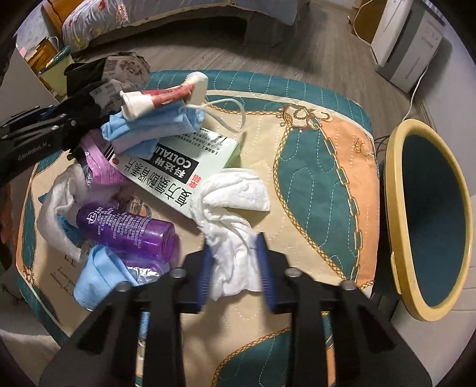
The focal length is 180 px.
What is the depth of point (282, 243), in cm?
12.9
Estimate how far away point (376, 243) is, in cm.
12.3
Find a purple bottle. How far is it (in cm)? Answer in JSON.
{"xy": [149, 238], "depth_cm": 11.1}
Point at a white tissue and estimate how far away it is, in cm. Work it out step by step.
Location: (230, 237)
Edge pixels: (221, 171), (249, 290)
Apparent span = √((249 − 221)² + (290 − 171)²) = 122 px
True span ≈ 8.8 cm
Distance from the camera = focal length × true span / apparent span = 180 × 8.8 / 122 = 13.0 cm
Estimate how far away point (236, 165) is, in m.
0.150
